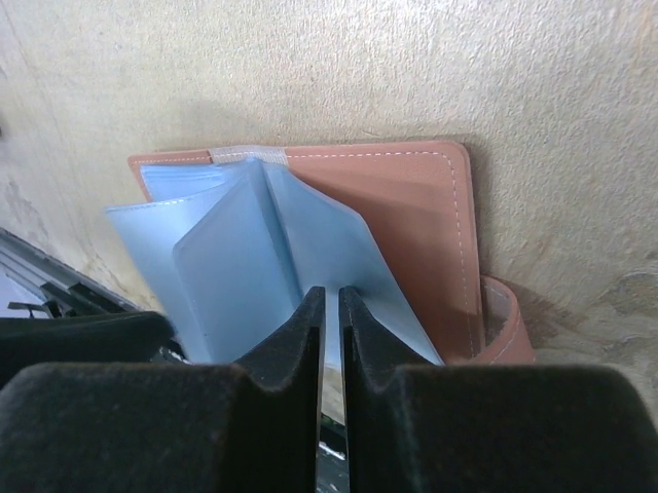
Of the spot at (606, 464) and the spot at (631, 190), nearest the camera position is the spot at (606, 464).
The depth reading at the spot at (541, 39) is 8.0 cm.
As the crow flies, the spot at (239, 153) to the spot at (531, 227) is 10.0 cm.
